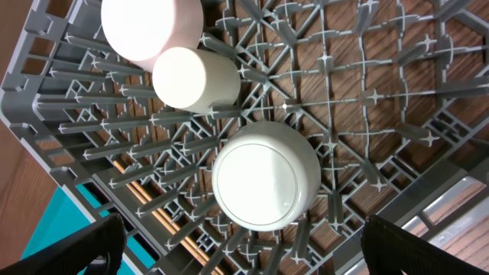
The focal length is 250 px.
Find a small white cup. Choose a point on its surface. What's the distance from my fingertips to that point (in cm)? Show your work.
Where the fingertips would meet: at (241, 227), depth ≈ 9.5 cm
Small white cup: at (195, 76), depth ≈ 22.7 cm
Ahead = object depth - fingertip depth = 22.7 - 9.5 = 13.2 cm
Right of the fingertips ≈ -4.3 cm
Down from the fingertips ≈ -8.9 cm
Distance = sqrt(ahead^2 + right^2 + down^2) = sqrt(13.2^2 + (-4.3)^2 + (-8.9)^2) = 16.5 cm
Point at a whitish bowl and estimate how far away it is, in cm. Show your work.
Position in the image: (263, 179)
Edges: (223, 212), (307, 141)
Size in the image = sqrt((307 - 223)^2 + (212 - 141)^2) = 110 px
Real size ≈ 11.4 cm
Depth = focal length * real size / size in the image = 250 * 11.4 / 110 = 25.9 cm
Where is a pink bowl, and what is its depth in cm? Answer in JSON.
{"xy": [149, 27], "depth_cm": 25.8}
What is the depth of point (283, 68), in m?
0.30
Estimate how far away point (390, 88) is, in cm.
27.1
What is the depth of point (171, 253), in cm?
33.9
